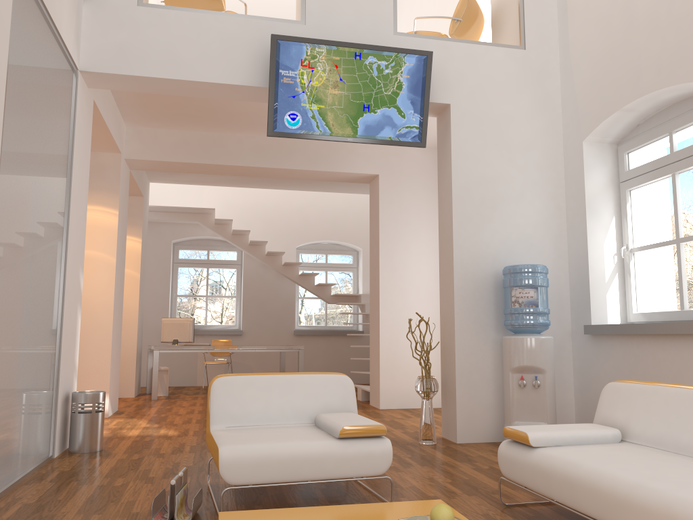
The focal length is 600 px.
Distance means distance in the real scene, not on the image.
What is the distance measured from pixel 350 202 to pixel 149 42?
23.4ft

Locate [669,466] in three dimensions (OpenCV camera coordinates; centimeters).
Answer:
(133, 85, 247)

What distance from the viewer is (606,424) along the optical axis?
3260 mm

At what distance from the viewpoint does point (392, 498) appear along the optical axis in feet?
10.4

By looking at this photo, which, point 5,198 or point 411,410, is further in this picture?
point 411,410

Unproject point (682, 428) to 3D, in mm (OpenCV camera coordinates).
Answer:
(1552, 777, 2772)

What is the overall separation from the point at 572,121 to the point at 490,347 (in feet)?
7.24

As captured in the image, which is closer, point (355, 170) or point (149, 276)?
point (355, 170)

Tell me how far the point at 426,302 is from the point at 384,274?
25.8 inches

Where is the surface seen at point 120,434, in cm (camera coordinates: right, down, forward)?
(-207, 159, 548)

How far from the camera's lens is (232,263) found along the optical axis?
11521 millimetres

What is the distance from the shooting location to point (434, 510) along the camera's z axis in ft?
7.55

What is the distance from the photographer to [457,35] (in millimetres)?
5574

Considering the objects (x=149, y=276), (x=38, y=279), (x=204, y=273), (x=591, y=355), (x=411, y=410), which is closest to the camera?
(x=38, y=279)

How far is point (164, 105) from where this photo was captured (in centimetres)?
657

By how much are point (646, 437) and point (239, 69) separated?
4037mm

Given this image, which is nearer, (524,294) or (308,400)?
(308,400)

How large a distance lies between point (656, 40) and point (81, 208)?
472 centimetres

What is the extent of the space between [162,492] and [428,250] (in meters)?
5.37

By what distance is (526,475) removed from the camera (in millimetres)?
2921

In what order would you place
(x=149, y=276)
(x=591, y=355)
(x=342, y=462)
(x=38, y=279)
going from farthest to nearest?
(x=149, y=276) → (x=591, y=355) → (x=38, y=279) → (x=342, y=462)

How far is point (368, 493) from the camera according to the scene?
3.45 meters

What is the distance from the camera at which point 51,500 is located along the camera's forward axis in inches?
129
